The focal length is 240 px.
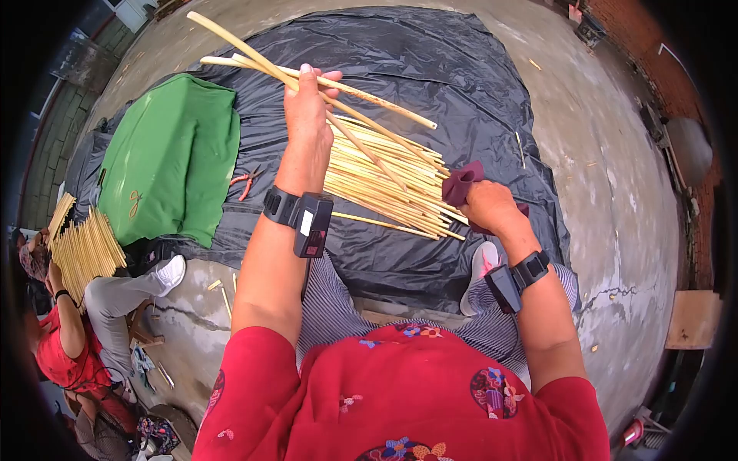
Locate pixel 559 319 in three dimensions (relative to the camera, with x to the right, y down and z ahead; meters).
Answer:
(0.265, 0.111, 0.235)

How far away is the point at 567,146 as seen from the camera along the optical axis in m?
0.863

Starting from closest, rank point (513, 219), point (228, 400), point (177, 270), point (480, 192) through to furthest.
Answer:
point (228, 400)
point (513, 219)
point (480, 192)
point (177, 270)

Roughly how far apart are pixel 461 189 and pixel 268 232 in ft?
0.918

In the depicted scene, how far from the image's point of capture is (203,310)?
778 mm

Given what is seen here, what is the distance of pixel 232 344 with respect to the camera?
0.670 feet

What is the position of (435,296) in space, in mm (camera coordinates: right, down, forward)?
(223, 187, 750)

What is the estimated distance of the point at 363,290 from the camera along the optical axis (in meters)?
0.766

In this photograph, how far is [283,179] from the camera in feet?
0.810

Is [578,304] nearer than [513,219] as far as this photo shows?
No

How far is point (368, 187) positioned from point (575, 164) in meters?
1.136

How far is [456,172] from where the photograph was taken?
0.336 m

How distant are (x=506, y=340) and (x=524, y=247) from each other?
0.182 meters

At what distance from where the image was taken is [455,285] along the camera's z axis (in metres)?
0.757

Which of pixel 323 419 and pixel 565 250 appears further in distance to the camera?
pixel 565 250

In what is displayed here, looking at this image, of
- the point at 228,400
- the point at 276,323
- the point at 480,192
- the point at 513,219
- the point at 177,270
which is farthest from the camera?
the point at 177,270

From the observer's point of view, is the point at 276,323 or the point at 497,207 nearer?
the point at 276,323

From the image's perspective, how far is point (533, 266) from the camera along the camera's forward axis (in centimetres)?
26.3

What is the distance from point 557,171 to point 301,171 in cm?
116.0

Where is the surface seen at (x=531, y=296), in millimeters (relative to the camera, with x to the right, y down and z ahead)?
(222, 78, 260)

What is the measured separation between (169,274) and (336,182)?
0.810m

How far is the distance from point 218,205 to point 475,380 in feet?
3.149

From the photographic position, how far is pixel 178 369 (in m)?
0.742
